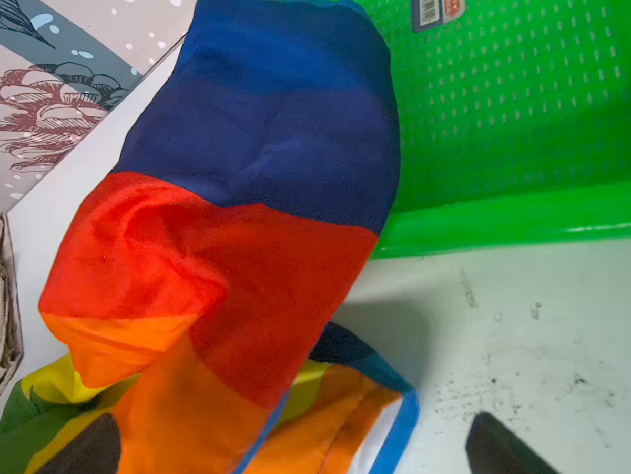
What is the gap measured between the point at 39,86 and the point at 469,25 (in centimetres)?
54.7

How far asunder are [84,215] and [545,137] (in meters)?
0.244

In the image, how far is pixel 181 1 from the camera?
425 mm

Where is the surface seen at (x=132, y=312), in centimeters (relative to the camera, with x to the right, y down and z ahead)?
(-8.3, 3.1, 15.5)

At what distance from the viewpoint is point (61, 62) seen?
0.451 metres

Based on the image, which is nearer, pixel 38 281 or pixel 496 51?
pixel 496 51

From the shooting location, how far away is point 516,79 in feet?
0.711

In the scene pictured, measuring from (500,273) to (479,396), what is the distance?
63 mm

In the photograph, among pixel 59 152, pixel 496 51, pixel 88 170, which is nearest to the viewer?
pixel 496 51

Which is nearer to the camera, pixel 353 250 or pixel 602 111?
pixel 353 250

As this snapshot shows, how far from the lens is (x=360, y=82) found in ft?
0.565

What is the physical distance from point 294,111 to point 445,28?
143 mm

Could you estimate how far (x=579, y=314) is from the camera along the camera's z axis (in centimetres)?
18.4

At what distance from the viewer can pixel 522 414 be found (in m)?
0.187

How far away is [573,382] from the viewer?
0.591ft

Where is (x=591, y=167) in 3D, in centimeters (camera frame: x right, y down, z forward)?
(14.3, -3.4, 19.2)

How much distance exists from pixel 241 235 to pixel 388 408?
0.426ft

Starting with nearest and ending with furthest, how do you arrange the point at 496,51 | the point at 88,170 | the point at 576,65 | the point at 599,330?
the point at 599,330 → the point at 576,65 → the point at 496,51 → the point at 88,170

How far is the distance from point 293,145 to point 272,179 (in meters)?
0.018

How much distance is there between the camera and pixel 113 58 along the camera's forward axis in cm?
46.3

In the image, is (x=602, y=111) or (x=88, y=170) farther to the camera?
(x=88, y=170)

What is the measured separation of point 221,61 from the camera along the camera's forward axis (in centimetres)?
18.7

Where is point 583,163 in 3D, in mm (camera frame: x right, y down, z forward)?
(140, -36, 194)
